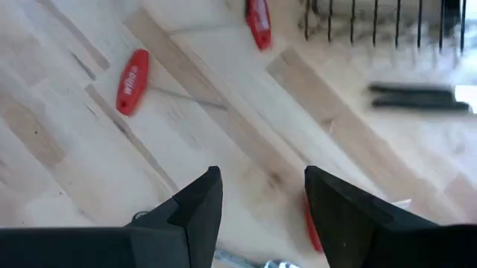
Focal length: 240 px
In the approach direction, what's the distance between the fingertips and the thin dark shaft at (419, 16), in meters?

around 0.239 meters

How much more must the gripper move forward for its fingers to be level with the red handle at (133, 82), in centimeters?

around 17.8 centimeters

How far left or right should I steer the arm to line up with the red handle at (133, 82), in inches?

left by 5.3 inches

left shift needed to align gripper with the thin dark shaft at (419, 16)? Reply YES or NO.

NO

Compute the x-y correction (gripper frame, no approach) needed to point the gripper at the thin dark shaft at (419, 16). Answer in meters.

right by 0.212 meters / up by 0.090 meters

